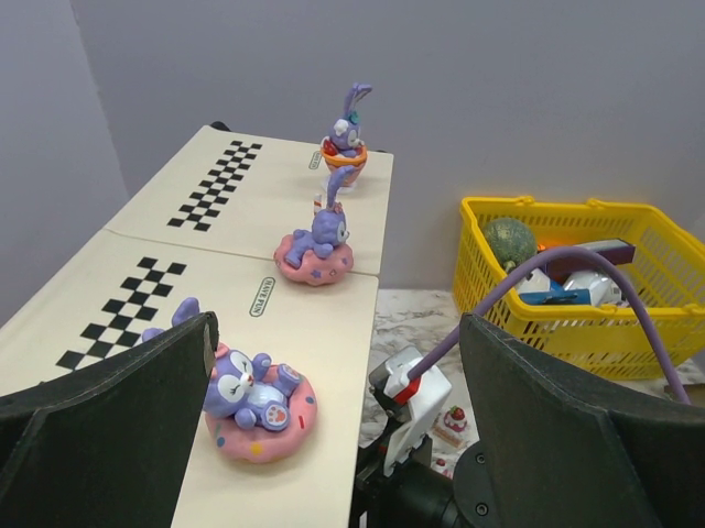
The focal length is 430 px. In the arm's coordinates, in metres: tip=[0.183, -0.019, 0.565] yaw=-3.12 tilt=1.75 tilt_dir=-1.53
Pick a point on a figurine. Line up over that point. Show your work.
Figurine: at (344, 149)
Where the gripper would land: (317, 485)
Gap right in the picture ≈ 0.004 m
Gap up in the picture ≈ 0.312 m
Picture right, in the arm's axes = (cos(yaw), sin(yaw)) = (cos(-3.12), sin(-3.12)) = (-1.000, -0.022)
Picture up, in the arm's axes = (-sin(yaw), cos(yaw)) = (0.022, -1.000)
Move = gap right · picture right + gap up · picture up = 0.004 · (-1.000, -0.022) + 0.312 · (0.022, -1.000) = (0.003, -0.312) m
New position = tip + move = (0.183, -0.019) + (0.003, -0.312) = (0.186, -0.331) m
Distance to move = √(0.003² + (-0.312)²) = 0.312 m
Lined up to begin with (within 0.02 m)? 0.312 ≥ 0.02, so no
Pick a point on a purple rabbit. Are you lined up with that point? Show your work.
Purple rabbit: at (328, 233)
Where the gripper would land: (317, 485)
Gap right in the picture ≈ -0.004 m
Gap up in the picture ≈ 0.167 m
Picture right, in the arm's axes = (cos(yaw), sin(yaw)) = (cos(-3.12), sin(-3.12)) = (-1.000, -0.022)
Picture up, in the arm's axes = (-sin(yaw), cos(yaw)) = (0.022, -1.000)
Move = gap right · picture right + gap up · picture up = -0.004 · (-1.000, -0.022) + 0.167 · (0.022, -1.000) = (0.008, -0.167) m
New position = tip + move = (0.183, -0.019) + (0.008, -0.167) = (0.191, -0.186) m
Distance to move = √(0.008² + (-0.167)²) = 0.167 m
Lined up (within 0.02 m)? 0.167 ≥ 0.02, so no
